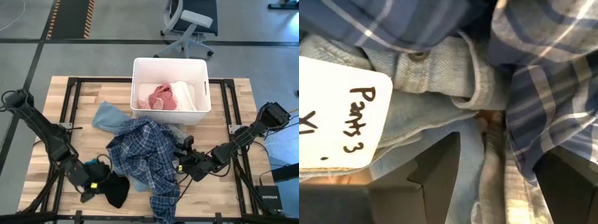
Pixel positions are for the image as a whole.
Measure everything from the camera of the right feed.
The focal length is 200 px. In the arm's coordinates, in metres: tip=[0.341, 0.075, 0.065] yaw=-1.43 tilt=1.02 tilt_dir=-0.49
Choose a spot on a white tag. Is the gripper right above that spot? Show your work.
White tag: at (331, 112)
Where the gripper would land: (494, 147)
Gap right in the picture ≈ -0.073 m
Gap up in the picture ≈ 0.005 m
Picture right, in the arm's axes = (cos(yaw), sin(yaw)) = (cos(-1.43), sin(-1.43)) = (0.140, -0.990)
Picture up, in the arm's axes = (-sin(yaw), cos(yaw)) = (0.990, 0.140)
Move = gap right · picture right + gap up · picture up = -0.073 · (0.140, -0.990) + 0.005 · (0.990, 0.140) = (-0.005, 0.073) m
New position = tip + move = (0.341, 0.075) + (-0.005, 0.073) = (0.336, 0.148) m
Distance to move = √((-0.005)² + 0.073²) = 0.073 m
Lined up (within 0.02 m)? 0.073 ≥ 0.02, so no
